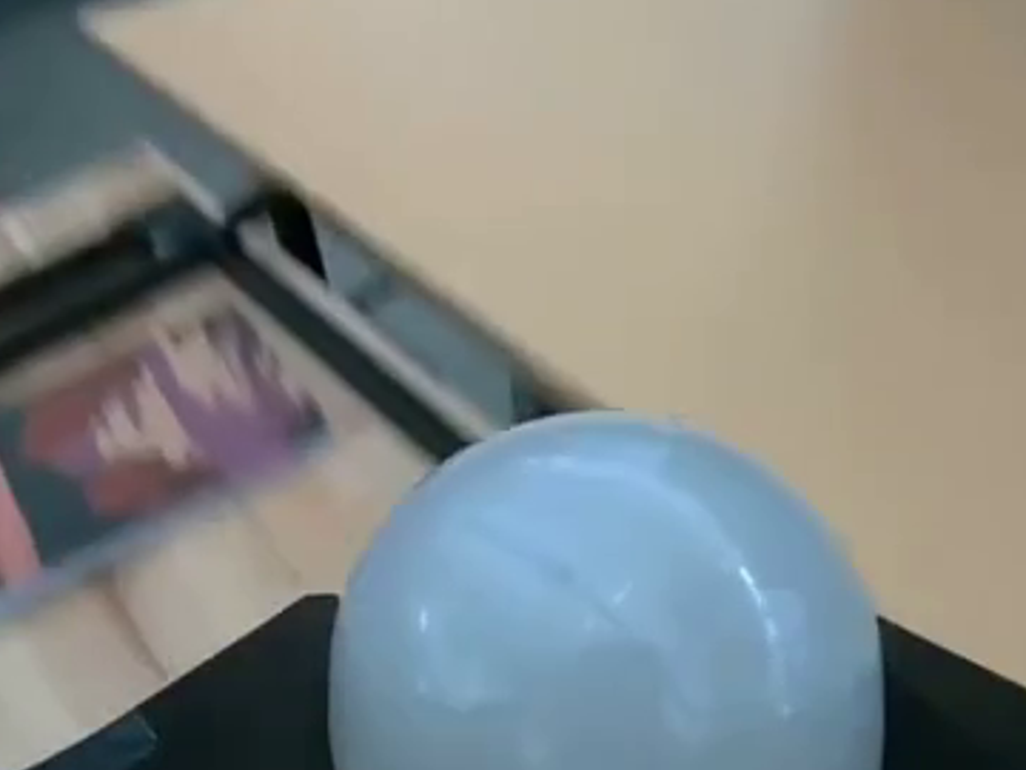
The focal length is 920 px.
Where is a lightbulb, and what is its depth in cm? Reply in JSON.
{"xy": [608, 685], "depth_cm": 7.6}
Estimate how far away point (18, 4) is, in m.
2.824
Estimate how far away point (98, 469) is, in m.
0.523
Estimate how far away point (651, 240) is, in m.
0.601
